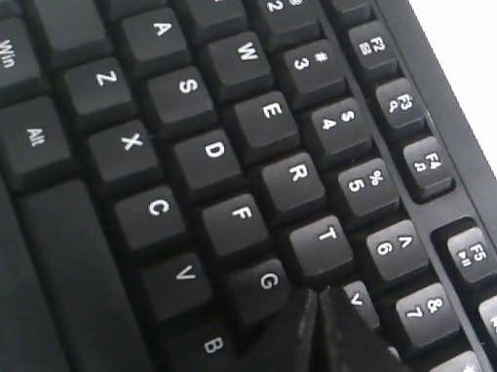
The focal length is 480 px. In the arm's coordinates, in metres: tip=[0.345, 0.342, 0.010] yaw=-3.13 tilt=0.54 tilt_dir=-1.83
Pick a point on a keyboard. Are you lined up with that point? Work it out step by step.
Keyboard: at (209, 158)
Where the gripper would land: (314, 347)
Gap right in the image ≈ -0.029 m
Gap up in the image ≈ 0.048 m
Image right, in the arm's axes = (cos(yaw), sin(yaw)) = (cos(-3.13), sin(-3.13)) = (-1.000, -0.012)
Image up, in the arm's axes = (-sin(yaw), cos(yaw)) = (0.012, -1.000)
Move = gap right · image right + gap up · image up = -0.029 · (-1.000, -0.012) + 0.048 · (0.012, -1.000) = (0.030, -0.048) m
Target = tip + move = (0.345, 0.342) + (0.030, -0.048) = (0.375, 0.294) m
Distance to move = √(0.030² + (-0.048)²) = 0.057 m
Lined up (within 0.02 m)? 0.057 ≥ 0.02, so no
